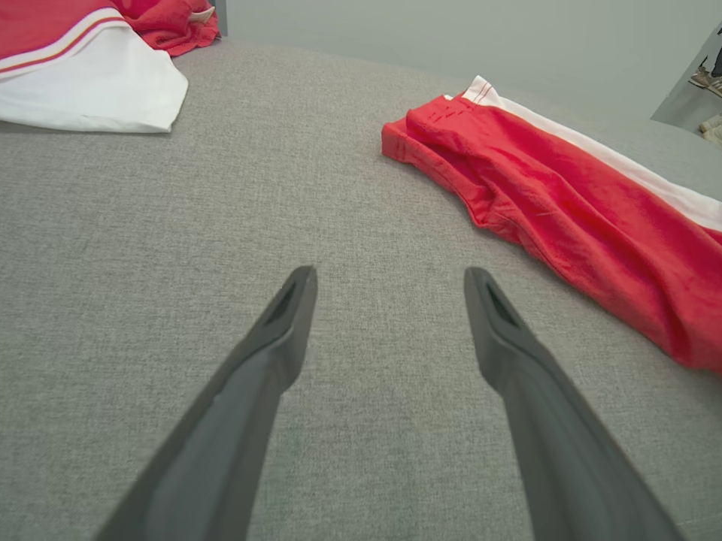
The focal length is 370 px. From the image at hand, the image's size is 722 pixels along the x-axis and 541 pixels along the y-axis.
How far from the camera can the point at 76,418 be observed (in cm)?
14.4

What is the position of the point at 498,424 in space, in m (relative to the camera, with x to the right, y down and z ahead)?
(0.065, 0.073, 0.172)

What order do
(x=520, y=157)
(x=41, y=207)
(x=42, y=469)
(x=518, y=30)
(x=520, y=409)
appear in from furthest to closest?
(x=518, y=30), (x=520, y=157), (x=41, y=207), (x=42, y=469), (x=520, y=409)

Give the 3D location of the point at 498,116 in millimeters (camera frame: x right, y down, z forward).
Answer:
(111, -124, 286)

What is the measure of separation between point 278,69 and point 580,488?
35.8cm

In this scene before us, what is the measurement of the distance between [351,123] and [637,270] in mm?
214

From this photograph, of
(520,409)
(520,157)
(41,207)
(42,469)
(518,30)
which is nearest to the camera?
(520,409)

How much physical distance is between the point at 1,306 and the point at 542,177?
0.31 metres

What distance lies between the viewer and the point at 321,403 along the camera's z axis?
0.530ft

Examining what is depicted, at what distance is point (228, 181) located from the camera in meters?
0.21

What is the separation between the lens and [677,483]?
0.589ft

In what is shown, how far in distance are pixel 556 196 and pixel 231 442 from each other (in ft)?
0.81

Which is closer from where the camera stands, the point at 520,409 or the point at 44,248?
the point at 520,409

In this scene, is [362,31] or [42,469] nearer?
[42,469]

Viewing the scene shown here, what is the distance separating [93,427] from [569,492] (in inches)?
6.45

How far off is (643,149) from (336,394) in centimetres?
42.8

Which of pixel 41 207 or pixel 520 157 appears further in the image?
pixel 520 157

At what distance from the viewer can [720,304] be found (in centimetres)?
18.1

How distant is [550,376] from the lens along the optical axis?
2.67 inches

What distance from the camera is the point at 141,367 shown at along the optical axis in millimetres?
155

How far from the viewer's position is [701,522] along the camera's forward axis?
0.18 m

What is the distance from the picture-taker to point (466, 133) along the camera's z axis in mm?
254

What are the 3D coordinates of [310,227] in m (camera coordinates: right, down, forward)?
(-0.027, -0.024, 0.205)
